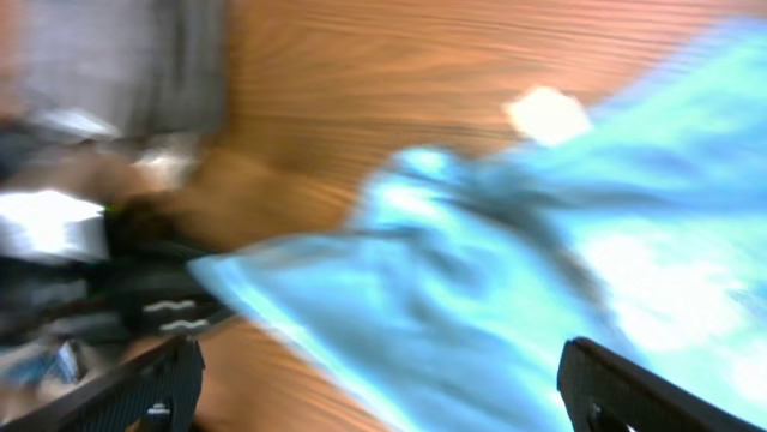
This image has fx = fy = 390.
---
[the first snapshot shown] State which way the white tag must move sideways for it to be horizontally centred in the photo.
left

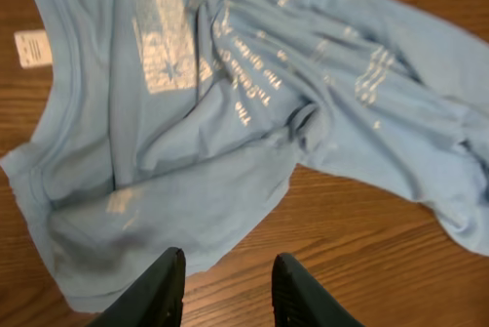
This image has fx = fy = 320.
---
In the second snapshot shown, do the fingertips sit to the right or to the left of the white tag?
right

